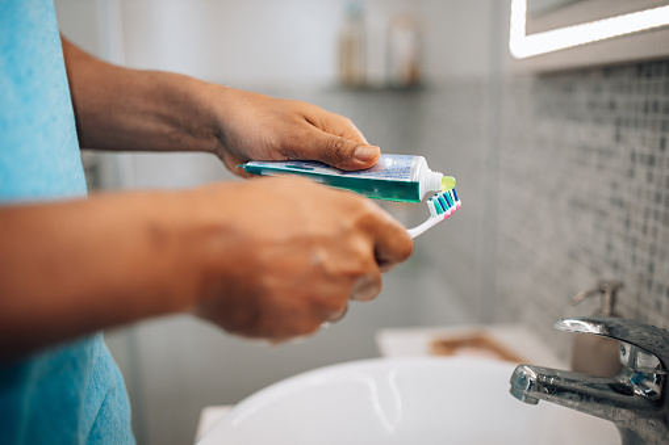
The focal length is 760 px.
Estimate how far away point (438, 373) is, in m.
0.622
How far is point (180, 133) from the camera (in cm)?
62.4
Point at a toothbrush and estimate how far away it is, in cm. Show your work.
Pixel: (438, 210)
Opposite edges: (412, 236), (456, 193)
Apparent span = √((456 − 412)² + (236 − 193)²) = 62 px
True span ≈ 4.2 cm
Distance = focal length × true span / apparent span = 760 × 4.2 / 62 = 51.5 cm
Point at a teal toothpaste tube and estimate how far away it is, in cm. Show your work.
Pixel: (366, 180)
Opposite edges: (242, 164), (452, 183)
Apparent span = √((452 − 242)² + (183 − 164)²) = 211 px
True span ≈ 14.3 cm
Distance = focal length × true span / apparent span = 760 × 14.3 / 211 = 51.5 cm
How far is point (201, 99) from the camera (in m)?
0.593
